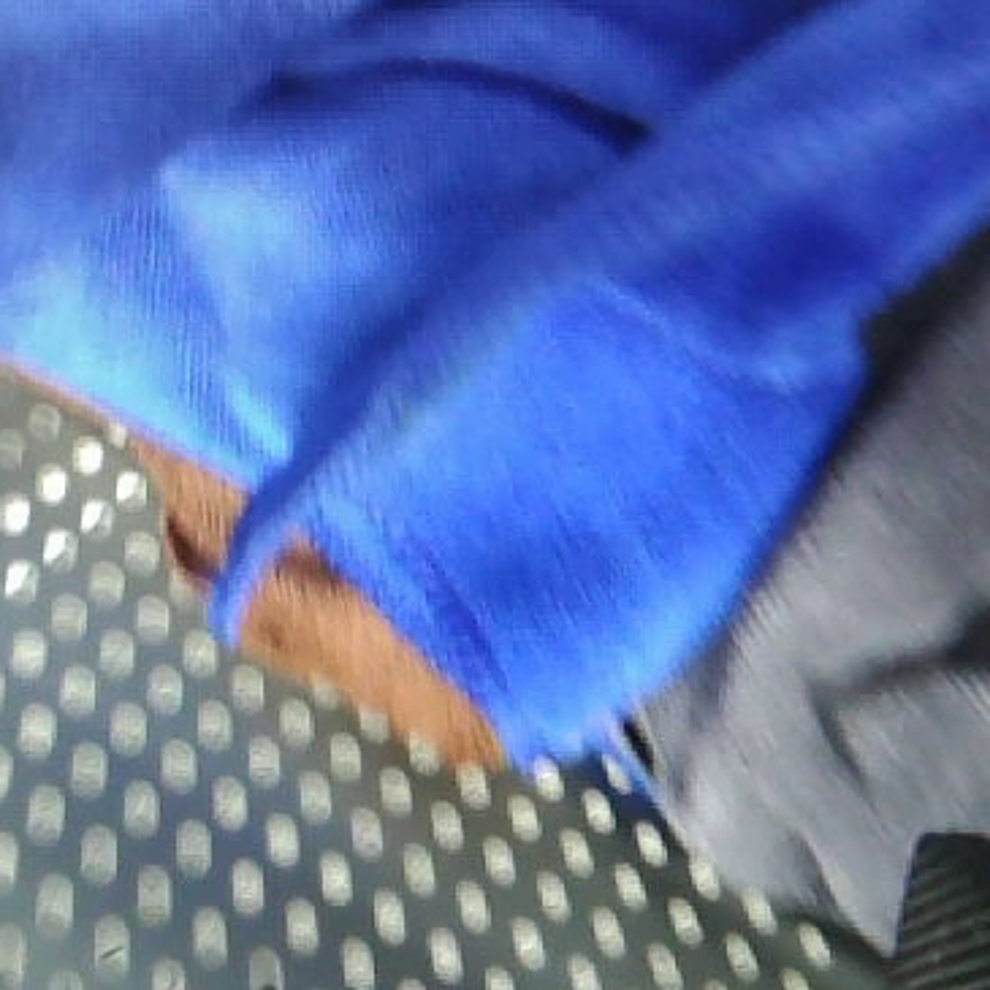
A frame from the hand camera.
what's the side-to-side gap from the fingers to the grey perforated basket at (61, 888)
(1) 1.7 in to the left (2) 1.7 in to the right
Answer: 1
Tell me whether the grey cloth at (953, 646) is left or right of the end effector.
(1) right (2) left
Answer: 1
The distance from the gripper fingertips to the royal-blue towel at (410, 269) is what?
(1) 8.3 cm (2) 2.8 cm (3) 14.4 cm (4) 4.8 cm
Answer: 1
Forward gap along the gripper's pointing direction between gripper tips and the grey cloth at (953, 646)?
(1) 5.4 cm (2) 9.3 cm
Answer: 1
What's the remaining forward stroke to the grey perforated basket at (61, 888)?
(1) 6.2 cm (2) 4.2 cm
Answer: 1
